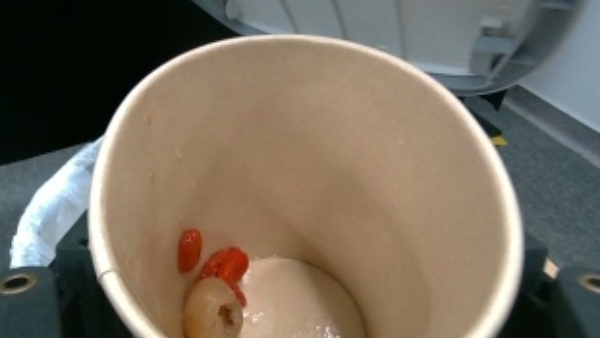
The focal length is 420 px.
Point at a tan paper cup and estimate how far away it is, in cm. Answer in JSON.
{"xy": [288, 143], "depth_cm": 13.3}
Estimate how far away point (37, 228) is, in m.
0.193
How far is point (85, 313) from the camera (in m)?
0.075
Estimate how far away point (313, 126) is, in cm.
12.4
